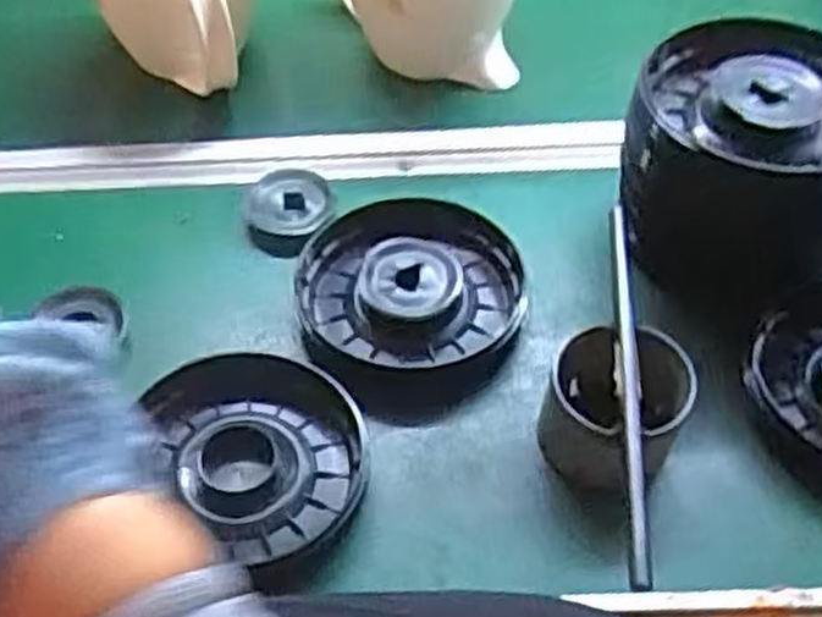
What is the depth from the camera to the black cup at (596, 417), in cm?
53.6
